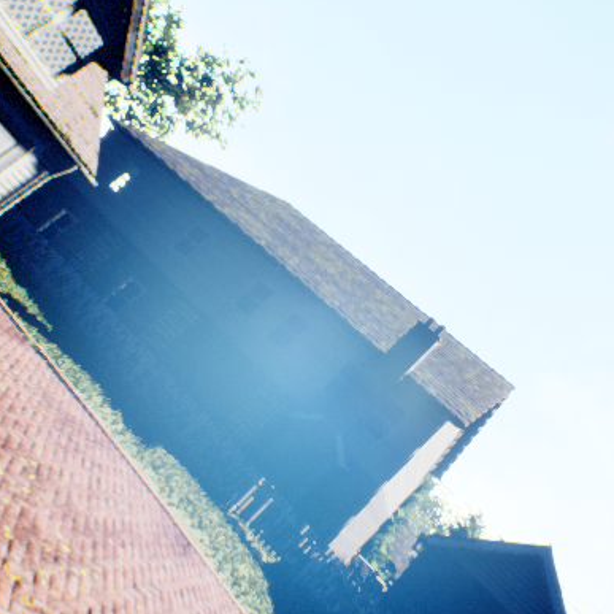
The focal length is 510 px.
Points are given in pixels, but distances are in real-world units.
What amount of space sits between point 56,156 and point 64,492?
937cm

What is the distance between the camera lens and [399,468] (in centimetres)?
1623

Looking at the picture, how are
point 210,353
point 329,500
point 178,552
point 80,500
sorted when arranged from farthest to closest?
1. point 210,353
2. point 329,500
3. point 178,552
4. point 80,500

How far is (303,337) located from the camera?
19208 millimetres

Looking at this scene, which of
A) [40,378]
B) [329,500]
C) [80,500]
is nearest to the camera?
[80,500]

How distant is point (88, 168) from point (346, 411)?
10096 millimetres

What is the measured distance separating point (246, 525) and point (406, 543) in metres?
53.1

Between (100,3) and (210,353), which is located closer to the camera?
(100,3)

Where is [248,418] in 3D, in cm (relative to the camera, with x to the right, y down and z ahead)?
(-203, 402, 1805)

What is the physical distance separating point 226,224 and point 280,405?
8.32 meters

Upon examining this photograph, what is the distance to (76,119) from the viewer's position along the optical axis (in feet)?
45.2

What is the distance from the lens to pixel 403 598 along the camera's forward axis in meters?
14.3

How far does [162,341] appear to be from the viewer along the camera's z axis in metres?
20.1

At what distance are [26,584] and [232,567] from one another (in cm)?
631

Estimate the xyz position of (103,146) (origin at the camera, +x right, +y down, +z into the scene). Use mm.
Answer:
(-9037, -7052, 25530)

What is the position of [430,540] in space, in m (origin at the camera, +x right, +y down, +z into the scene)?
(3.82, 7.20, 14.55)

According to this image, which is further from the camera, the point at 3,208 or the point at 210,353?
the point at 210,353

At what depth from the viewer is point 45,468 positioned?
22.6ft

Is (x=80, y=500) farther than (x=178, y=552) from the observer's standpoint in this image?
No

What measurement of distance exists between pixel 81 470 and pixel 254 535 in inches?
268

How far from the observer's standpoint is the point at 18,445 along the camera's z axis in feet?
22.4

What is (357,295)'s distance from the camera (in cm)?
2190

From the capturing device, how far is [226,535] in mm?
11532
